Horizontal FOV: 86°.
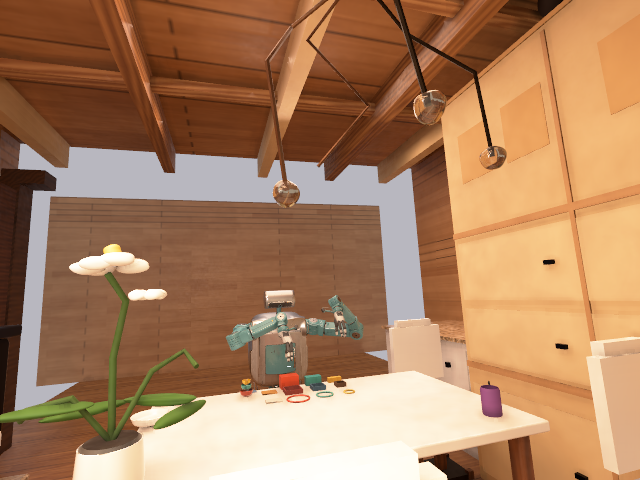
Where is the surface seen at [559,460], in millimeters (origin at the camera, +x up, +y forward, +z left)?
(-1137, 1760, -1235)

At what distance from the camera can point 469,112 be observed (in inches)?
94.26

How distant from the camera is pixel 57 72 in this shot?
7.982ft

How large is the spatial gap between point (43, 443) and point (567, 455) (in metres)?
4.228

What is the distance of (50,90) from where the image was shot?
2843mm

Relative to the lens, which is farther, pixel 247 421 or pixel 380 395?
pixel 380 395

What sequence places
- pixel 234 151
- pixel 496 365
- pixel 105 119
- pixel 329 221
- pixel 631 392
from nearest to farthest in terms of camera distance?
pixel 631 392 → pixel 496 365 → pixel 105 119 → pixel 234 151 → pixel 329 221

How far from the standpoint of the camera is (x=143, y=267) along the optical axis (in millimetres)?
1011

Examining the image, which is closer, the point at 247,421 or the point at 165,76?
the point at 247,421

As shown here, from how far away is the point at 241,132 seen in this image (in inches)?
146.79

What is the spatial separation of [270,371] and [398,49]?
2.479 m

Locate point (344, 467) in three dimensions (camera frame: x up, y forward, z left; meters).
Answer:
(-0.322, 0.484, -0.035)

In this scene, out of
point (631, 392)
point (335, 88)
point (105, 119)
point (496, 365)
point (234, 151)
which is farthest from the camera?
point (234, 151)

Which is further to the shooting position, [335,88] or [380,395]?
[335,88]

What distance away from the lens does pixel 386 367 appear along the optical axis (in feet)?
18.693

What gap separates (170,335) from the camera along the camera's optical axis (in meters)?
6.223

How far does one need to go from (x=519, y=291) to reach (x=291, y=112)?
2.141 m

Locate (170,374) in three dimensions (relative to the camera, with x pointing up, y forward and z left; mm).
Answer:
(-2352, 5969, 2614)

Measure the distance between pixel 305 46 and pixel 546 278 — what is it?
1.930 meters

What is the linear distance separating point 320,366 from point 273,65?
16.189 feet

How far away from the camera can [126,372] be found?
593.8 centimetres

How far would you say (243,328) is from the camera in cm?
216.7

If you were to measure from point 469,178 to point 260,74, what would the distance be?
1820mm
